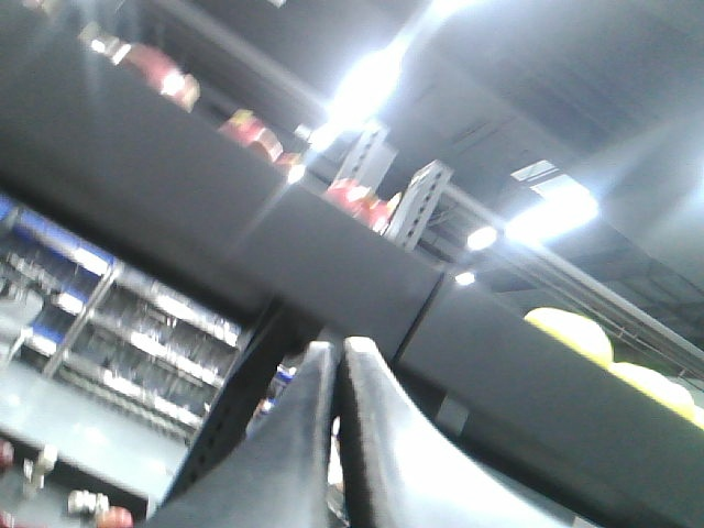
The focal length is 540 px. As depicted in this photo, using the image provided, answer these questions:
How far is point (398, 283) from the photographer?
492mm

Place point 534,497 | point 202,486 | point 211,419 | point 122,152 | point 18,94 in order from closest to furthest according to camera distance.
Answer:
point 202,486, point 18,94, point 122,152, point 211,419, point 534,497

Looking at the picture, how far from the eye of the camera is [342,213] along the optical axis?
468mm

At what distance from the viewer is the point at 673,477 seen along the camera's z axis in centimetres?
57.0

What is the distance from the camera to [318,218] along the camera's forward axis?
47.0 centimetres

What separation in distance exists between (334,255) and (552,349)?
23.9 cm

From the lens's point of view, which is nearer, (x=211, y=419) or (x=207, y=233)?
(x=207, y=233)

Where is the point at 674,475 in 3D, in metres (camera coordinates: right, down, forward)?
(0.351, 0.244, 0.571)

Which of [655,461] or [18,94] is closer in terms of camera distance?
[18,94]

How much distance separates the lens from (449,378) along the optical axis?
0.503 meters

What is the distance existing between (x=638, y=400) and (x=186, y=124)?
51.4cm

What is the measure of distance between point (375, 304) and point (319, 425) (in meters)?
0.404

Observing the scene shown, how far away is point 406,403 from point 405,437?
0.46 inches

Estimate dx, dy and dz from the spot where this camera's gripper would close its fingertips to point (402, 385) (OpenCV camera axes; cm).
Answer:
(6.3, 11.4, 42.7)

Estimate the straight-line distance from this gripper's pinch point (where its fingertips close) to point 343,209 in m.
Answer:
0.340

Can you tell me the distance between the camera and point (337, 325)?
18.63 inches

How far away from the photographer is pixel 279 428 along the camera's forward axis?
82mm

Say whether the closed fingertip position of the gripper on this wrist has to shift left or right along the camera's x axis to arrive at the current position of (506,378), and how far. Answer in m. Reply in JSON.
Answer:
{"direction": "right", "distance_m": 0.159}

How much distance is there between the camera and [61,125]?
352mm

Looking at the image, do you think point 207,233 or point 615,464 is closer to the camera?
point 207,233

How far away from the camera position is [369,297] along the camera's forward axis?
484mm

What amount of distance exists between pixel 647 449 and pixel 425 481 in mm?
616

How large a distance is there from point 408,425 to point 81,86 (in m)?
0.356

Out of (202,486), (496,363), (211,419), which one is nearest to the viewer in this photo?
(202,486)

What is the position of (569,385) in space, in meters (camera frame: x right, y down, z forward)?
(0.227, 0.141, 0.540)

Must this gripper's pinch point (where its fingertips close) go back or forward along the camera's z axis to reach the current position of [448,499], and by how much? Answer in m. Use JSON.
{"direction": "back", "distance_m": 0.057}

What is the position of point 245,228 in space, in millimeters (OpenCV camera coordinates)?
(-76, -11, 445)
